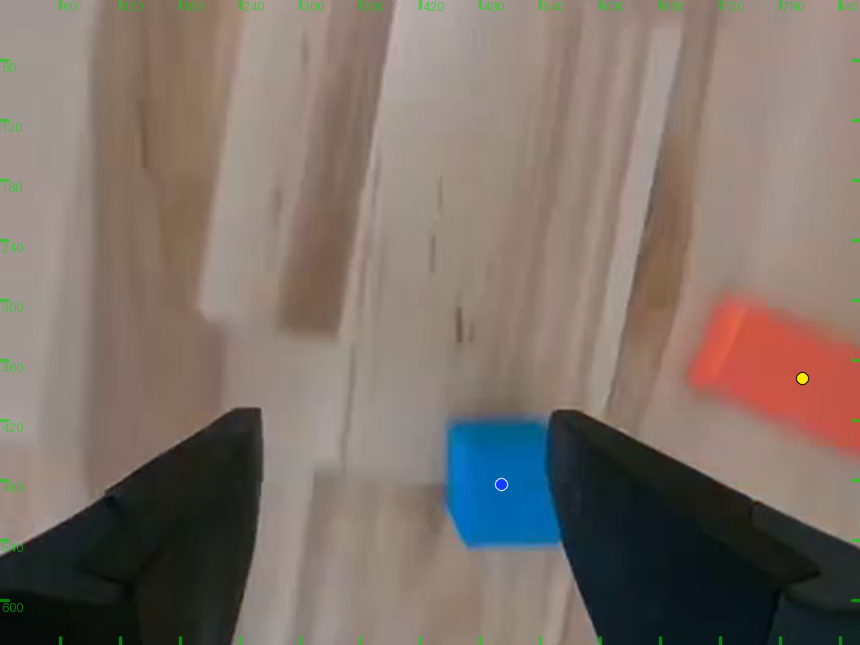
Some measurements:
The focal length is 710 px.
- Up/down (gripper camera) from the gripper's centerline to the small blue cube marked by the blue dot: down
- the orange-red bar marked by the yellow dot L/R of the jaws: right
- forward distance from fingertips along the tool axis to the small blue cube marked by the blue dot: 8 centimeters
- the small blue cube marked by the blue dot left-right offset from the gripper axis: right 3 centimeters
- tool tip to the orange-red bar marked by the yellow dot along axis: 10 centimeters
